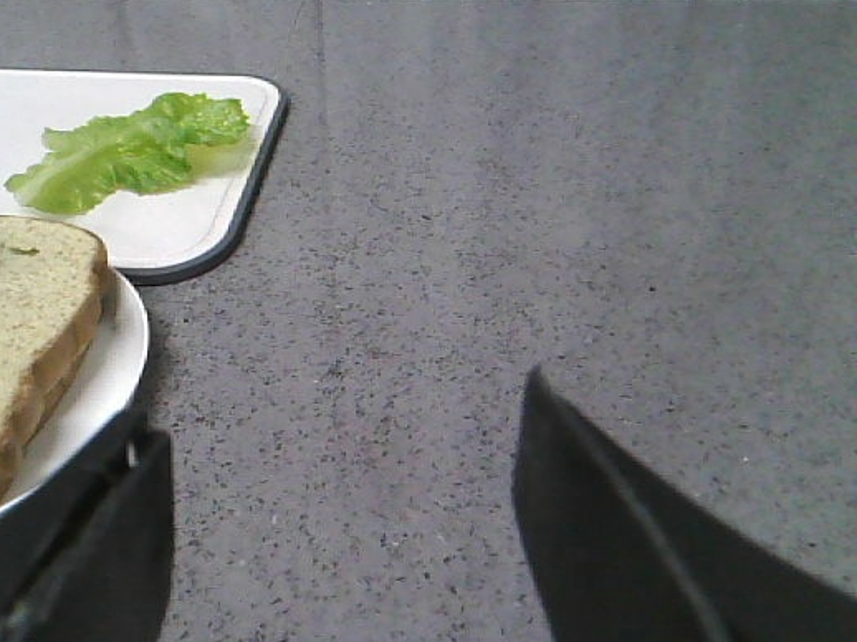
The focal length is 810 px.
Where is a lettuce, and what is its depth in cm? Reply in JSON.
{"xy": [134, 151], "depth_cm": 50.3}
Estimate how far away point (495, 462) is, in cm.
33.0
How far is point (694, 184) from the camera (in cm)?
49.2
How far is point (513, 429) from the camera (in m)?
0.34
